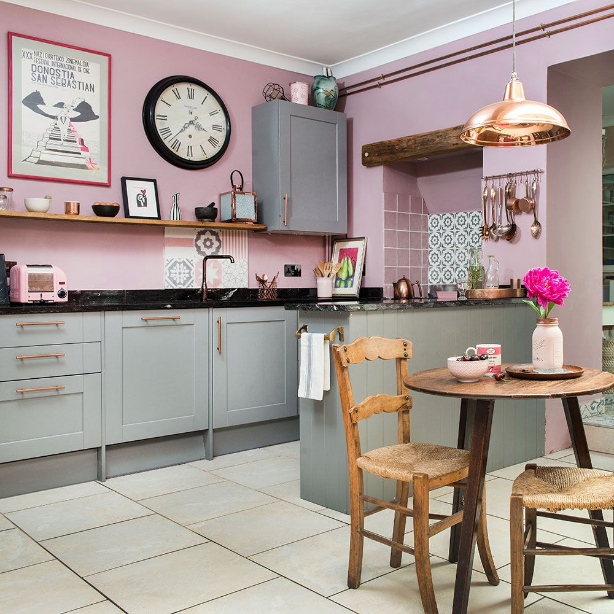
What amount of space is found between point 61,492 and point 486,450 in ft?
7.77

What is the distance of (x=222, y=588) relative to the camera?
2348 mm

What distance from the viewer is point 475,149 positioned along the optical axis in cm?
468

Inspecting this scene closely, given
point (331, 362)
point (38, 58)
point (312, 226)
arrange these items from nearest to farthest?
point (331, 362)
point (38, 58)
point (312, 226)

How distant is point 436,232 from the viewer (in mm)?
5445

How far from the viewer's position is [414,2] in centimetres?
418

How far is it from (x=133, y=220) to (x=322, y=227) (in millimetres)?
1485

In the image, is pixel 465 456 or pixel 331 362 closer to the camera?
pixel 465 456

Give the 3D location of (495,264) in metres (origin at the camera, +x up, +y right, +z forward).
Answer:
(0.27, 1.19, 4.27)

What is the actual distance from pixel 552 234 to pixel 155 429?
2.66 meters

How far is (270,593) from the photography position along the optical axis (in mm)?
2305

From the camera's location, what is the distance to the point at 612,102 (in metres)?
6.13

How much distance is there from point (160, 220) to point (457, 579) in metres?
3.10

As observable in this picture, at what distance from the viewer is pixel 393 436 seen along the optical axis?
319 cm

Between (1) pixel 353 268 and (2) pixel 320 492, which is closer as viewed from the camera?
(2) pixel 320 492

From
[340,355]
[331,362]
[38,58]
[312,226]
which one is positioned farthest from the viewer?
[312,226]

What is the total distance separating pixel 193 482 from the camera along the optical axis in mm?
3646

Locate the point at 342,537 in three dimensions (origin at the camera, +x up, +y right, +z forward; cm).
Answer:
(-96, 15, 281)

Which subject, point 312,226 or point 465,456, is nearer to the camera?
point 465,456

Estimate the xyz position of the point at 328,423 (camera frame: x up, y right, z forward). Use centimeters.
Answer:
(-55, 10, 316)

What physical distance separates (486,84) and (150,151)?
89.4 inches

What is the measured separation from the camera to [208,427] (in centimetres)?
410

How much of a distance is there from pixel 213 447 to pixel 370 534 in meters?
2.08
